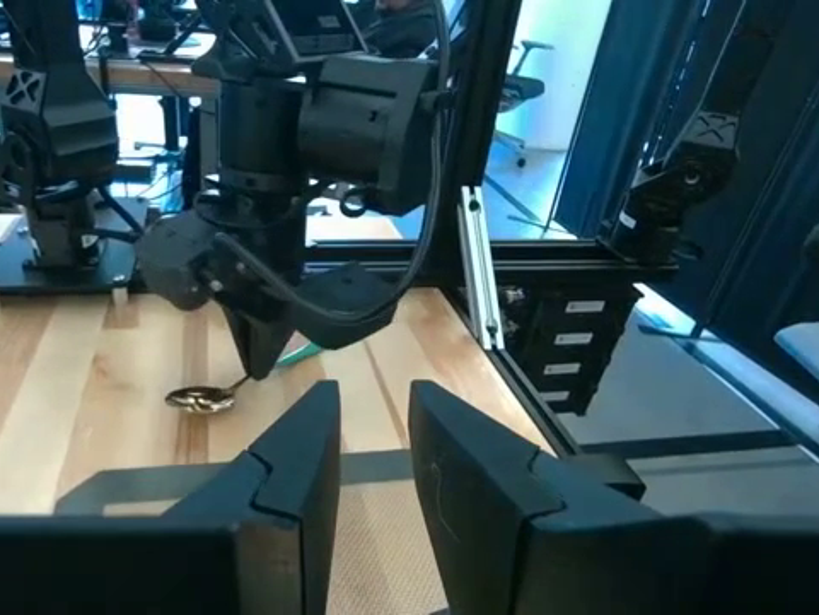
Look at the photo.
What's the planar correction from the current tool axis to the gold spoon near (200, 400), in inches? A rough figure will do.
left by 4in, down by 6in
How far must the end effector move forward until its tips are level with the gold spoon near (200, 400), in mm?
259mm
